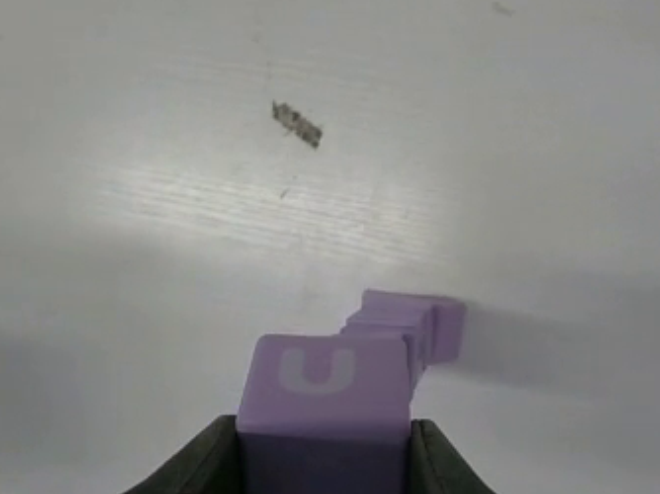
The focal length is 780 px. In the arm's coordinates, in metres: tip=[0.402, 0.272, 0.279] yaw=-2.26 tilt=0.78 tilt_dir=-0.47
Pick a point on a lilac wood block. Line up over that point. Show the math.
Lilac wood block: at (323, 441)
Where the gripper would land: (325, 435)
Error right in the picture ≈ 0.003 m
Error up in the picture ≈ 0.003 m
Picture right, in the arm's axes = (cos(yaw), sin(yaw)) = (cos(-2.26), sin(-2.26)) = (-0.636, -0.772)
Picture up, in the arm's axes = (-sin(yaw), cos(yaw)) = (0.772, -0.636)
Move = error right × picture right + error up × picture up = 0.003 × (-0.636, -0.772) + 0.003 × (0.772, -0.636) = (0.000, -0.004) m
New position = tip + move = (0.402, 0.272) + (0.000, -0.004) = (0.402, 0.268) m
Distance to move = √(0.000² + (-0.004)²) = 0.004 m
Already lined up (within 0.02 m)? 0.004 < 0.02, so yes
